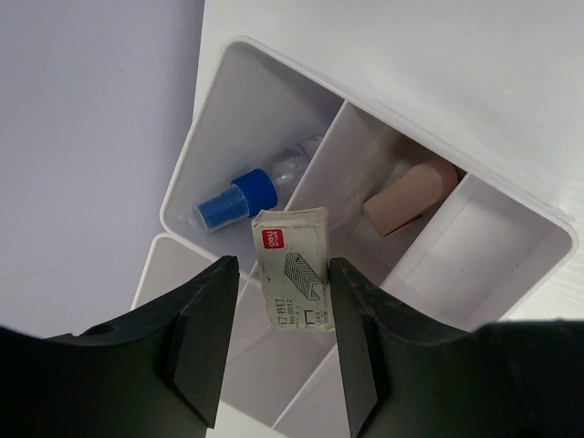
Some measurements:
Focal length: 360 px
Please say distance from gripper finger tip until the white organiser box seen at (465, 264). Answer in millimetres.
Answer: 133 mm
